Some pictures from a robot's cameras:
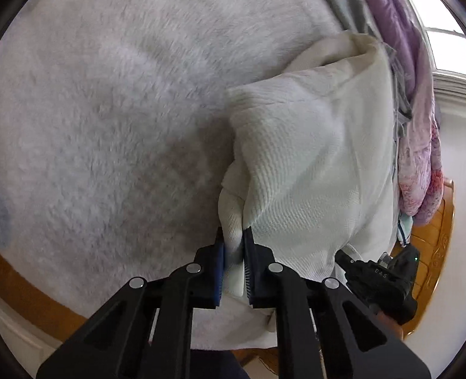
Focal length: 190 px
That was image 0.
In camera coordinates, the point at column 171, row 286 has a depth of 2.4 inches.
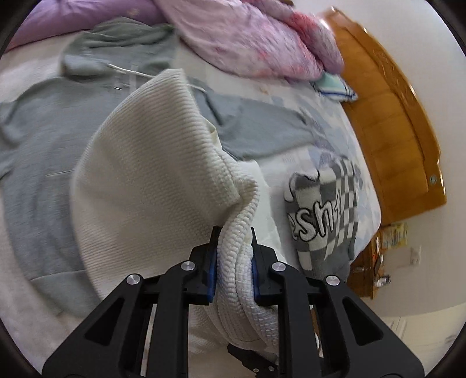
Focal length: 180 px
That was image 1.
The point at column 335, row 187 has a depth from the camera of 13.5 inches.
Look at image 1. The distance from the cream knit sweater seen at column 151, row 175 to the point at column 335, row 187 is 14.3 inches.
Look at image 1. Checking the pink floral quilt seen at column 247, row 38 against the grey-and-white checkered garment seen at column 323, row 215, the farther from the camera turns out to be the pink floral quilt.
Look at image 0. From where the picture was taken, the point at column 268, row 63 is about 4.6 inches away.
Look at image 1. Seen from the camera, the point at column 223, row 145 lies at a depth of 13.2 inches.
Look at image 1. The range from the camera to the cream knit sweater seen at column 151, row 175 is 4.4 inches.
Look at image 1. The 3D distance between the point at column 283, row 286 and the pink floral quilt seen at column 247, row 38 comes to 23.9 inches.
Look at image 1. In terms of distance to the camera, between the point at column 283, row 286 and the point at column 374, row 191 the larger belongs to the point at column 374, row 191.
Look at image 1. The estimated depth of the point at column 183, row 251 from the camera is 5.2 inches.
